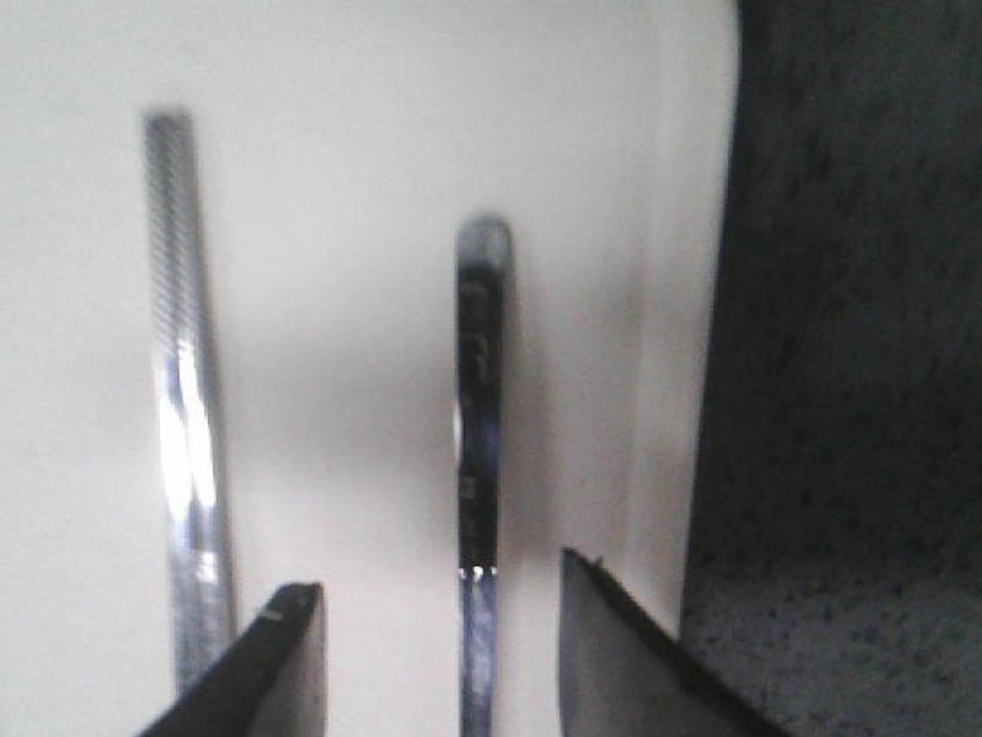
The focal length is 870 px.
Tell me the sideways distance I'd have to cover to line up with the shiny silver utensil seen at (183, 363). Approximately 4.8 centimetres left.
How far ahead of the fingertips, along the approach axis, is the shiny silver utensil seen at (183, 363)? Something like 5.4 centimetres.
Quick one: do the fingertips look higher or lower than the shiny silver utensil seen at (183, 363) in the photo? In the photo, the fingertips appear lower than the shiny silver utensil seen at (183, 363).
